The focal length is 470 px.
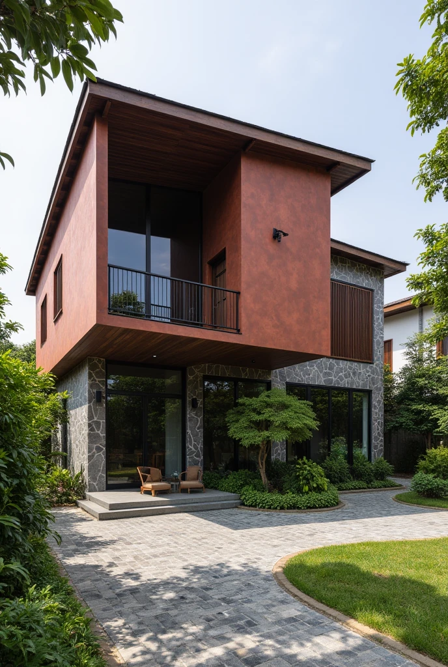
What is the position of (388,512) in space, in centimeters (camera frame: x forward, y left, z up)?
(1061, -368, -402)

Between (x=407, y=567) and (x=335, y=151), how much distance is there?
30.1 feet

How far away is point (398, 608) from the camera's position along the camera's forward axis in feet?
15.4

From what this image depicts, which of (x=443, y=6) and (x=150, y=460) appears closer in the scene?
(x=443, y=6)

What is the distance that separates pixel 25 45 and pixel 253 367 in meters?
11.9

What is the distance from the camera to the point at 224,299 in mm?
11398

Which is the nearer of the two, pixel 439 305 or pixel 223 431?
pixel 439 305

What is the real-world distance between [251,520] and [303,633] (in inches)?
215

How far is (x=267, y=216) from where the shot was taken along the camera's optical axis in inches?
433

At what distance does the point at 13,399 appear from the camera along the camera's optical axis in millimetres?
3699

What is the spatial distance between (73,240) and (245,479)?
7317 mm

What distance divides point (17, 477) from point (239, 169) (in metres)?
8.81

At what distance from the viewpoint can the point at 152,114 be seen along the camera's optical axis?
930cm

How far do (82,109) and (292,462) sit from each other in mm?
10948

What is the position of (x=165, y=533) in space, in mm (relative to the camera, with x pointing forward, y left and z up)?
(8391, 1032, -3533)

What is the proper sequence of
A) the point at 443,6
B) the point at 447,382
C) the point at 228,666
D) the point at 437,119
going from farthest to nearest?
the point at 447,382
the point at 437,119
the point at 443,6
the point at 228,666

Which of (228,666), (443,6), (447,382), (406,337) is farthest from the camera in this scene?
(406,337)

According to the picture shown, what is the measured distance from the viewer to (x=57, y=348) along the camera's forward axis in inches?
525

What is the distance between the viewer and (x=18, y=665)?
2703 mm

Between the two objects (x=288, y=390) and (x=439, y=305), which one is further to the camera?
(x=288, y=390)

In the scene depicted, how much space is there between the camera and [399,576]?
577 cm

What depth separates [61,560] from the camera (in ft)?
22.1

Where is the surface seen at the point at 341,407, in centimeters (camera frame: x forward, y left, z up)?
(1609, -399, -251)
